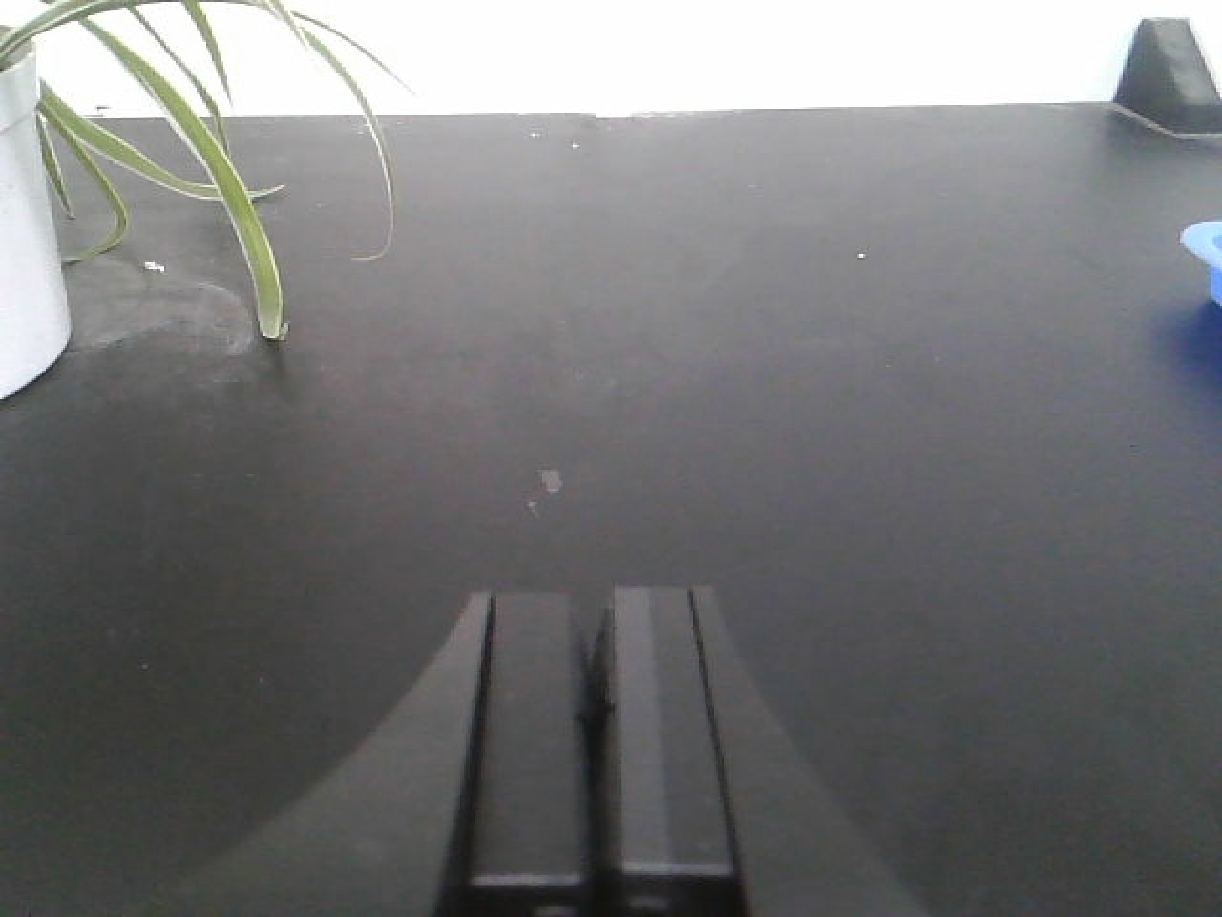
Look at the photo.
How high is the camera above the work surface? 233mm.
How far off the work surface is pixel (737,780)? 160mm.
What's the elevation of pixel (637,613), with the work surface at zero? 153mm.
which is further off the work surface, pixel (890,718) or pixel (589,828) Pixel (589,828).
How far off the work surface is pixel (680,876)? 161mm.
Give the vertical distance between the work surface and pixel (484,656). 153mm.
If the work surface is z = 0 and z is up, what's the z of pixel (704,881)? 162mm.
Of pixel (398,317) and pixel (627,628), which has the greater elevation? Pixel (627,628).
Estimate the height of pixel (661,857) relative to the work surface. 161mm.
